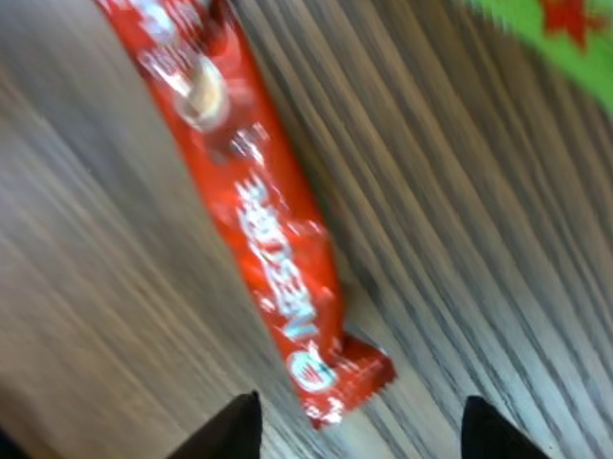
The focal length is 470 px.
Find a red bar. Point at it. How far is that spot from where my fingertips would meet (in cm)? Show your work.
Where the fingertips would meet: at (359, 417), depth ≈ 9.5 cm
Red bar: at (264, 234), depth ≈ 12.8 cm
Forward = object depth - fingertip depth = 12.8 - 9.5 = 3.3 cm
Right of the fingertips ≈ -2.6 cm
Down from the fingertips ≈ -3.8 cm
Total distance = sqrt(forward^2 + right^2 + down^2) = sqrt(3.3^2 + (-2.6)^2 + (-3.8)^2) = 5.7 cm
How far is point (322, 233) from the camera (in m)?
0.13
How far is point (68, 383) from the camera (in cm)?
15.3
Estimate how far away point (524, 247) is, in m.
0.14
